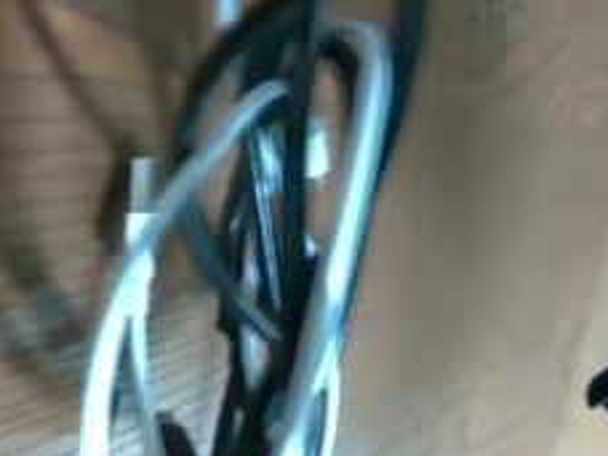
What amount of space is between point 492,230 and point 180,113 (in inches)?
12.94

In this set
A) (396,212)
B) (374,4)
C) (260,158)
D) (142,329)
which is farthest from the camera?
(396,212)

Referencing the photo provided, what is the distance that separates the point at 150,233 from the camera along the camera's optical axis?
0.182 meters

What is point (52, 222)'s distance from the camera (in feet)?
0.579

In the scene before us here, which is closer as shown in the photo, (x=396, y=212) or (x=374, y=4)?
(x=374, y=4)

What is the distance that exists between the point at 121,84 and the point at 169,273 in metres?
0.055

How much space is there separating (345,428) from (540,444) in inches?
20.81

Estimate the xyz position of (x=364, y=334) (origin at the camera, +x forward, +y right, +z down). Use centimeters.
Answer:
(36.0, 2.3, 4.3)

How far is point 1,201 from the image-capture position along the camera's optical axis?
0.532 feet

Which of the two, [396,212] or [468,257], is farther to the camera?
[468,257]

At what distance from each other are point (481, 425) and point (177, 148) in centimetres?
44.9

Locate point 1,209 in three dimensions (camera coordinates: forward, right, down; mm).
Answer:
(163, -59, -4)

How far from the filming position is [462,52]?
15.22 inches

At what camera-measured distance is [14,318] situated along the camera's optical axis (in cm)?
17.3

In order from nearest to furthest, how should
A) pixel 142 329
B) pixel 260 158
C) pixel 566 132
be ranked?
pixel 260 158
pixel 142 329
pixel 566 132

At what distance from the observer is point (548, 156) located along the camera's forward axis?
22.91 inches

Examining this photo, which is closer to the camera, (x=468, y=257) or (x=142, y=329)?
(x=142, y=329)

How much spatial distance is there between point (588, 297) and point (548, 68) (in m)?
0.418

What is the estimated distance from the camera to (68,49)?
0.170 m

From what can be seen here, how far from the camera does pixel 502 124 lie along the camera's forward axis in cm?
46.9

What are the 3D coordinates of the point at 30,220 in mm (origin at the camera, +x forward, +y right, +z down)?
(170, -56, -2)

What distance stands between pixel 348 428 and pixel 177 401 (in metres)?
0.147

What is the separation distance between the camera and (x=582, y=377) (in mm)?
927
